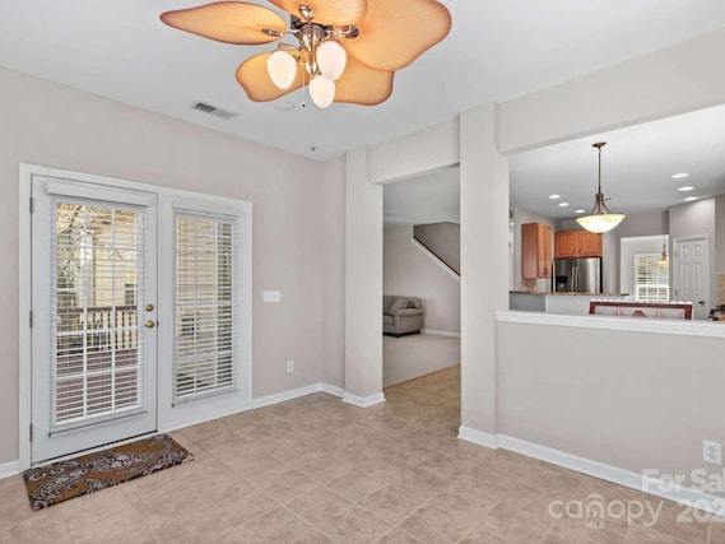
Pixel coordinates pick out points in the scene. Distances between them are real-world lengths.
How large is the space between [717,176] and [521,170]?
2595mm

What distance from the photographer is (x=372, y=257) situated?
423 cm

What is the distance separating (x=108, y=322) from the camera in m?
3.09

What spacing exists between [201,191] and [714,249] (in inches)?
289

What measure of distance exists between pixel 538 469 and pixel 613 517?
0.57m

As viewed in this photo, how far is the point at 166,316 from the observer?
3.42 meters

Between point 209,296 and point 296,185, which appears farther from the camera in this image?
point 296,185

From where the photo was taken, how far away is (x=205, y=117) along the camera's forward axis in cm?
347

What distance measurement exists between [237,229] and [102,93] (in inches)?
58.4

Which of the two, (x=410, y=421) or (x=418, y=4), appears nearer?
(x=418, y=4)

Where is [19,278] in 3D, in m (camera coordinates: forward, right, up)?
(2.72, -2.30, -0.04)

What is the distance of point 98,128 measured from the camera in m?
3.07

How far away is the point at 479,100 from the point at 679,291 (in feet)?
20.1

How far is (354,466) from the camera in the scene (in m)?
2.78

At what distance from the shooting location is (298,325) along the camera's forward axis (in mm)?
4455

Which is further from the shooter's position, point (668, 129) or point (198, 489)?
point (668, 129)

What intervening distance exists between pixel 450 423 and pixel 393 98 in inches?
110

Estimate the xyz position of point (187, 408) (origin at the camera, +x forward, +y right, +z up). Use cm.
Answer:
(354, -153, -120)

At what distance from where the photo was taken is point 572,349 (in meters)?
2.79

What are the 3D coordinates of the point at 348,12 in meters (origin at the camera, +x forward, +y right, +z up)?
(1.36, -0.05, 0.88)

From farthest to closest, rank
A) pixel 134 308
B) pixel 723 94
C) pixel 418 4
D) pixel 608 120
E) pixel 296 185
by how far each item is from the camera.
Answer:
pixel 296 185 > pixel 134 308 > pixel 608 120 > pixel 723 94 > pixel 418 4

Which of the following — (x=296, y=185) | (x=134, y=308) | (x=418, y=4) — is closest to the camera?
(x=418, y=4)

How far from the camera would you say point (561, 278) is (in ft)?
27.8
